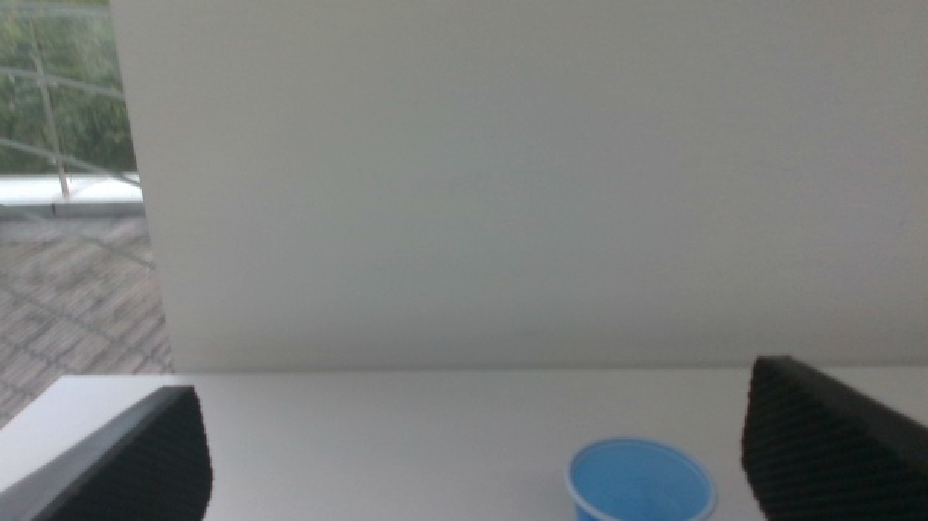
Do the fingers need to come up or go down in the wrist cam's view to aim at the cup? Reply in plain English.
Direction: down.
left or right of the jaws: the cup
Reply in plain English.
Going by the photo, right.
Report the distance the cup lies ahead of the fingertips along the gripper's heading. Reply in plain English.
Looks like 0.207 meters.
